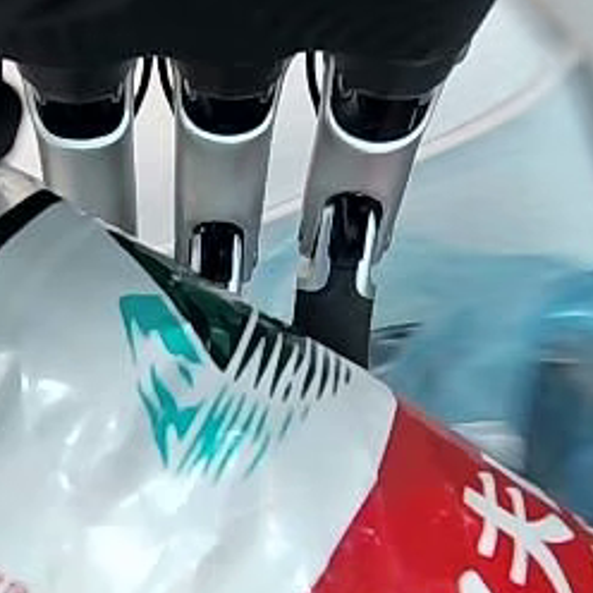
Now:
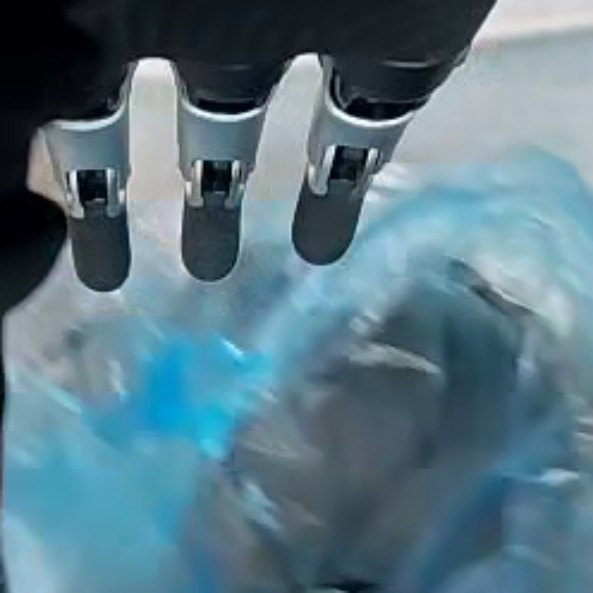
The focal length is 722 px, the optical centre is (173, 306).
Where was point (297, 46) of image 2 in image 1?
on the gripper
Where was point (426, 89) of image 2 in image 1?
on the gripper
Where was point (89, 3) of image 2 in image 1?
on the gripper
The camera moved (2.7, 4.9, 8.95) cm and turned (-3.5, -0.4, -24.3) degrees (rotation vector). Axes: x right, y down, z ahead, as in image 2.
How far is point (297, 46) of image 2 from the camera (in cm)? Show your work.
In image 1: it moves with the camera, so can't triangulate
Estimated depth ≈ 6.7 cm
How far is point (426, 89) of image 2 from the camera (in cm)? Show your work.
In image 1: it moves with the camera, so can't triangulate
Estimated depth ≈ 10.4 cm
